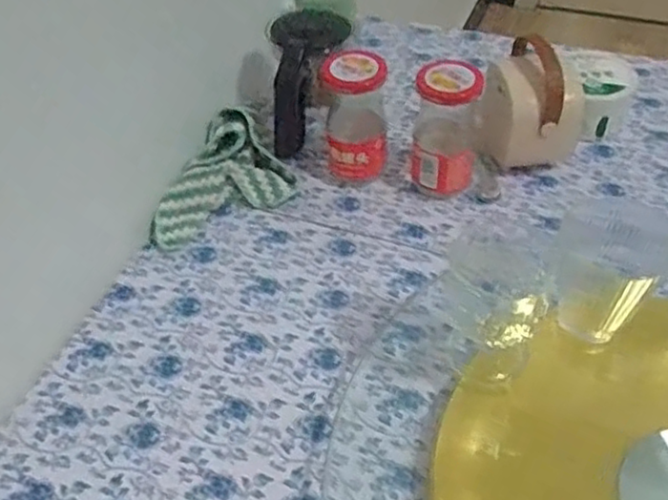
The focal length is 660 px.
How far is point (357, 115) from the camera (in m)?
0.608
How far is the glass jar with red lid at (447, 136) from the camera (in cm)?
61.4
